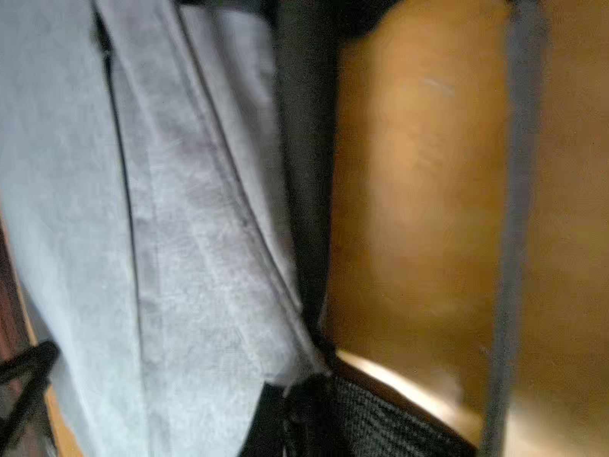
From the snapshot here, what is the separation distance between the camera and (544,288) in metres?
0.067

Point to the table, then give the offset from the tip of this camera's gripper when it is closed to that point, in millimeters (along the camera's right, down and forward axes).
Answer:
(413, 178), offset (38, -64, -21)

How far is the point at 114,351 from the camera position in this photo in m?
0.127

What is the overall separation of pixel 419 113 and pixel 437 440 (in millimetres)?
88

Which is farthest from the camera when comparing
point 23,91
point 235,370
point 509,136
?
point 23,91

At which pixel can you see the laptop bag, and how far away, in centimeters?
(77, 198), 12.2 centimeters

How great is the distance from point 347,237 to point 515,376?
0.180 feet

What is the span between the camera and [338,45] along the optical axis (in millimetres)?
74

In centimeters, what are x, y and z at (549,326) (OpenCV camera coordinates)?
(5.9, 2.2, 6.7)

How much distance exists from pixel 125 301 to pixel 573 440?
0.156 metres

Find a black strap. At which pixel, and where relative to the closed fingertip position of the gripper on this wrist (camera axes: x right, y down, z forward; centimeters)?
(308, 158), offset (0.9, -7.1, -1.5)

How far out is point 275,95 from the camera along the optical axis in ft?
0.252

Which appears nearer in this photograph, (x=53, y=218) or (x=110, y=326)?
(x=110, y=326)

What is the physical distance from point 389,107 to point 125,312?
0.134 meters

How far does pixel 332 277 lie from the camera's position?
0.091 m

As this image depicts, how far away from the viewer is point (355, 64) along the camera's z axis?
0.242 feet

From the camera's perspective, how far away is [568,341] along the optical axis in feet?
0.218

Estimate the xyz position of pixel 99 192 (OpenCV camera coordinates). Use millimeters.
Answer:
(-93, -15, 108)

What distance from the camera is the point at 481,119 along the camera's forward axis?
66mm

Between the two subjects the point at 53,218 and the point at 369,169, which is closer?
the point at 369,169
